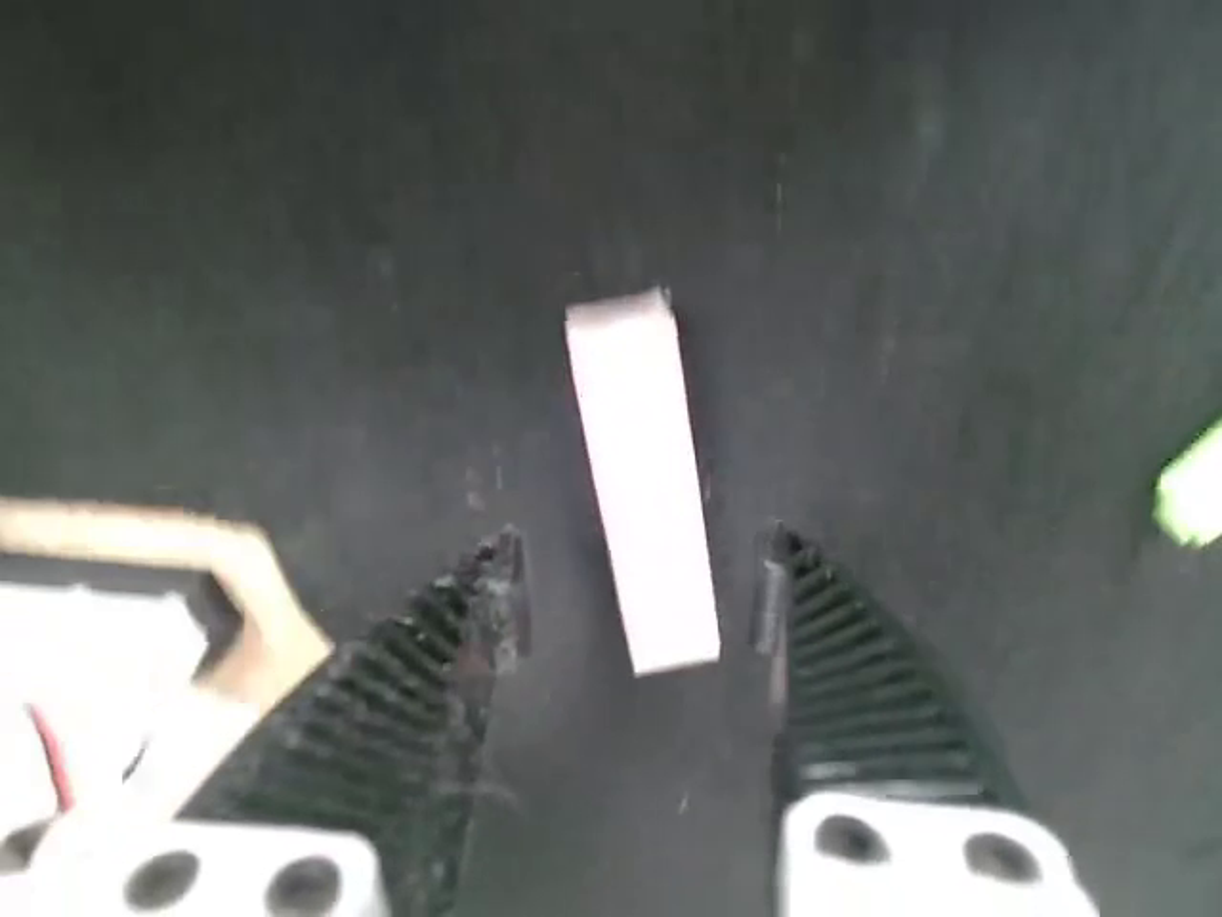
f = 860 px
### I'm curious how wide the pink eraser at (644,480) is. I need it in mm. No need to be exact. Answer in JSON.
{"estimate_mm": 18}

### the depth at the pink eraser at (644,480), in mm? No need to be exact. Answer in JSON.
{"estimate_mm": 150}

